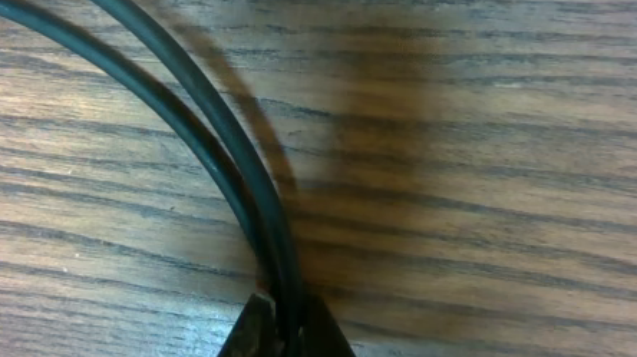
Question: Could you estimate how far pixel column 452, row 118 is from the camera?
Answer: ~8.7 centimetres.

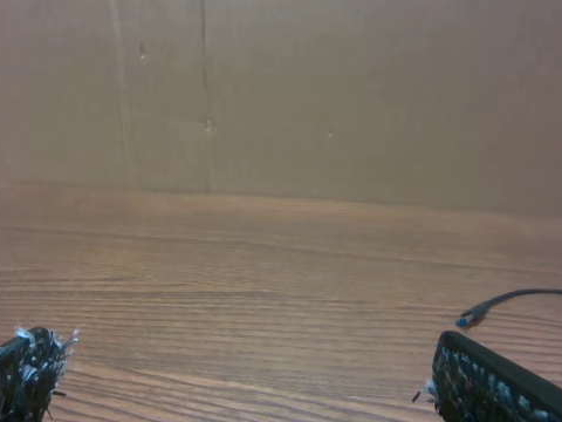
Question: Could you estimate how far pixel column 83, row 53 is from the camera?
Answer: ~56.9 centimetres.

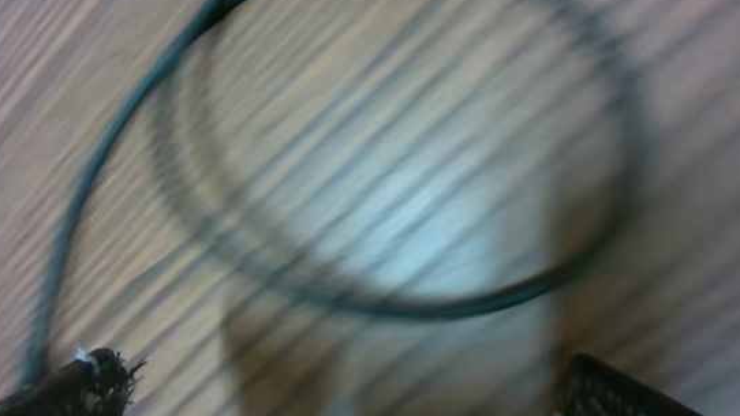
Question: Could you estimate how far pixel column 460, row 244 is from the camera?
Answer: ~10.9 centimetres.

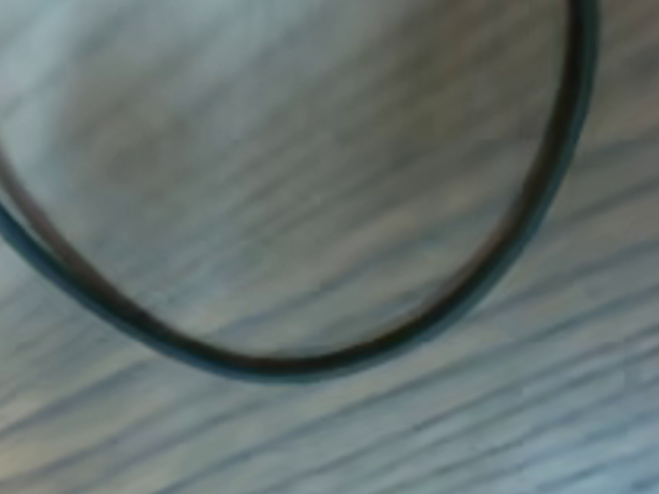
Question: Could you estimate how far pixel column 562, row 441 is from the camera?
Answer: ~21.1 centimetres.

